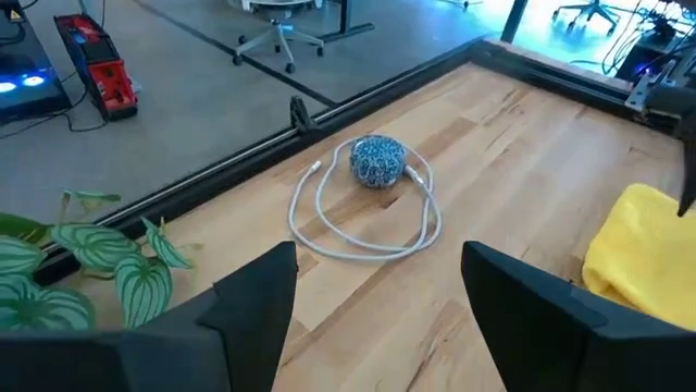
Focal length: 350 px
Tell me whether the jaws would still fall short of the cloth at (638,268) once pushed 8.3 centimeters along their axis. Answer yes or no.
yes
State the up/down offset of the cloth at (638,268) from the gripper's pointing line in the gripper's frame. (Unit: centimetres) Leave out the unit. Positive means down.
12.6
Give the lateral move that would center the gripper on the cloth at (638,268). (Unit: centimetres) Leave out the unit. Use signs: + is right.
27.4
